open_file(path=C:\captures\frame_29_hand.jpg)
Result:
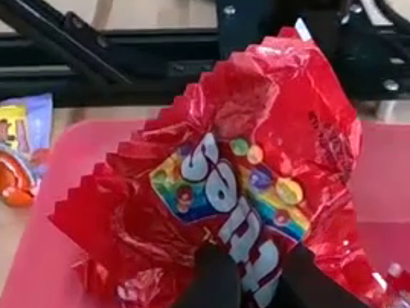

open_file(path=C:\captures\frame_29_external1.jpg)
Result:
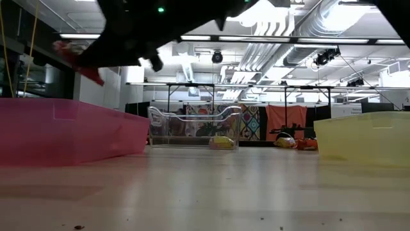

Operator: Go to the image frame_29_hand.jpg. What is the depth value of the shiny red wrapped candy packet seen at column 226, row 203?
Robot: 0.106 m.
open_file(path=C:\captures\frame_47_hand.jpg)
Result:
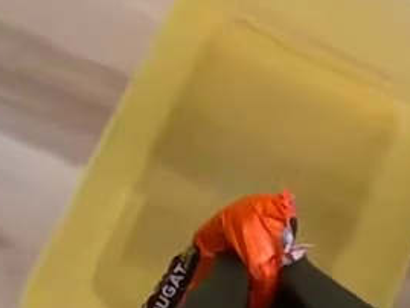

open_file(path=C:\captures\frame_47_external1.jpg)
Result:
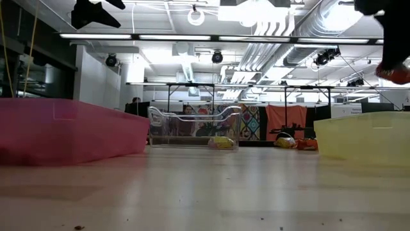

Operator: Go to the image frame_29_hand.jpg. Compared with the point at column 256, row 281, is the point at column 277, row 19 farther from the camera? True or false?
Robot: True.
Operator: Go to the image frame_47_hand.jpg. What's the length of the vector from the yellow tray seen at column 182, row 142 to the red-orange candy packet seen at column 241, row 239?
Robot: 0.160 m.
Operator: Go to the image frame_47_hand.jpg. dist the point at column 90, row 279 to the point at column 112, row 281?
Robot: 0.011 m.
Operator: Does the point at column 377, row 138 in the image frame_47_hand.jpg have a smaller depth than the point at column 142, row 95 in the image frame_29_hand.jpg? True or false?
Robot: True.
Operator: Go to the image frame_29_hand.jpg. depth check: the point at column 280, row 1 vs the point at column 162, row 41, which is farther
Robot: The point at column 162, row 41.
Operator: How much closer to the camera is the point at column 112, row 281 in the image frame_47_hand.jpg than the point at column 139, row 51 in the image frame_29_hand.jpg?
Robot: 0.149 m.
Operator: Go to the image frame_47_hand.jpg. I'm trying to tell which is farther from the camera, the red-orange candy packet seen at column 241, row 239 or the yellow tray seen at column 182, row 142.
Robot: The yellow tray.
